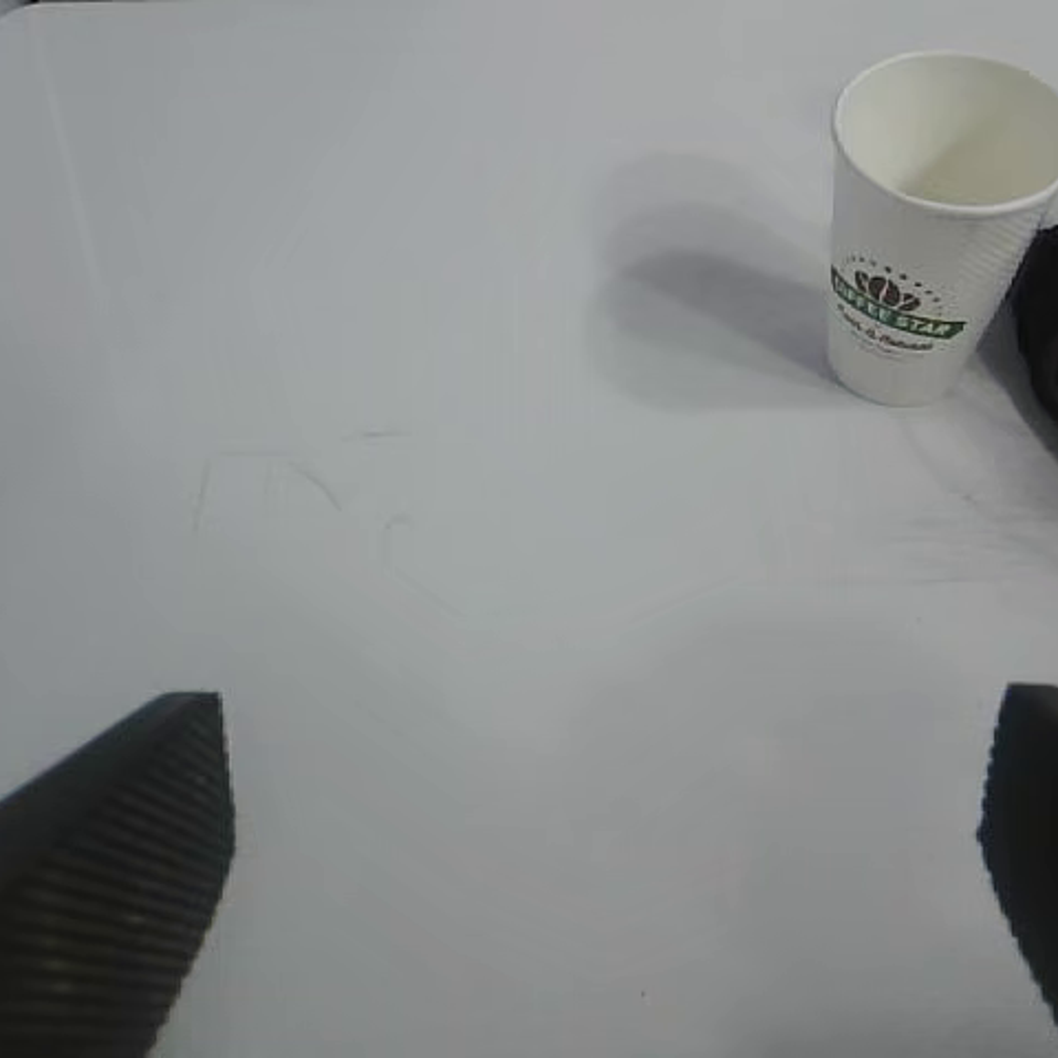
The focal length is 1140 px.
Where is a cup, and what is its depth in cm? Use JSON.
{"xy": [955, 144], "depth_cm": 45.1}
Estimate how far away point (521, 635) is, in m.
0.424
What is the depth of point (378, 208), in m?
0.561
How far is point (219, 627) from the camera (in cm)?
42.9
